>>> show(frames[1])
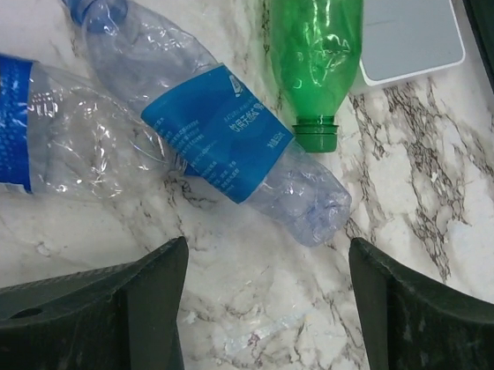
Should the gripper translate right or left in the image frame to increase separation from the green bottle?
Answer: left
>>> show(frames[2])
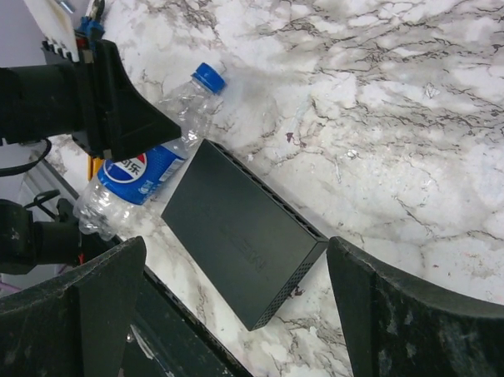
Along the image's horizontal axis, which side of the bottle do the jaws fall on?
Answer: right
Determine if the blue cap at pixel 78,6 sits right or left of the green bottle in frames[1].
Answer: left
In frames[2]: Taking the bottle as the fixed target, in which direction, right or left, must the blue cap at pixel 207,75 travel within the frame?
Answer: left
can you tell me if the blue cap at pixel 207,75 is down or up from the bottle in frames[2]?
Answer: up
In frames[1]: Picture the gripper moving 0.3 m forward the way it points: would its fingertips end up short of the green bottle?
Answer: nope
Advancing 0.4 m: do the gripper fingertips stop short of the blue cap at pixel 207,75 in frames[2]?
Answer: nope
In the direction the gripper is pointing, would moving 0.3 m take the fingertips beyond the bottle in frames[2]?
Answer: yep
